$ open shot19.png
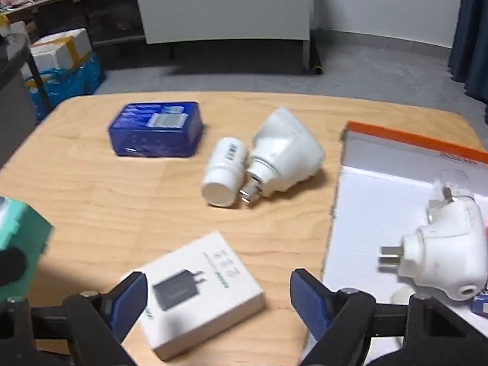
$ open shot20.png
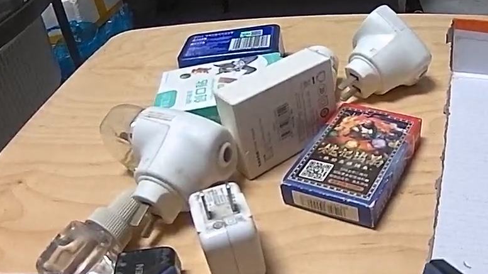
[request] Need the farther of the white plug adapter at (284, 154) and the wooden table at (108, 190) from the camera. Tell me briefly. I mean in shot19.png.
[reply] I'd go with the wooden table.
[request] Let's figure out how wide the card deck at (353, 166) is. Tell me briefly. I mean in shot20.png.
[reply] It measures about 2.2 inches.
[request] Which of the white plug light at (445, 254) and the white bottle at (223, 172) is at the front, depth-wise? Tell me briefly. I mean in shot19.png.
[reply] The white plug light is nearer.
